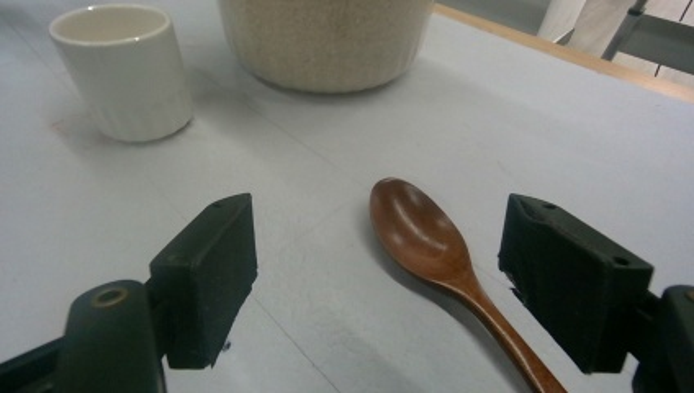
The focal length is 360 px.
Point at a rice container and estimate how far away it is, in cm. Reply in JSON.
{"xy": [323, 40], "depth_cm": 23.8}
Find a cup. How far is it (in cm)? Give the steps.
Pixel: (126, 69)
Edges: (80, 93), (177, 44)
Apparent size = √((177 - 80)² + (93 - 44)²) = 109 px
Physical size ≈ 6.2 cm
Depth = focal length × physical size / apparent size = 360 × 6.2 / 109 = 20.5 cm
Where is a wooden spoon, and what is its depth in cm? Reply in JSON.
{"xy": [426, 238], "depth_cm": 17.8}
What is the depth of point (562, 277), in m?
0.077
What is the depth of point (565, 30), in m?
1.887
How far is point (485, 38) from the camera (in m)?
0.401
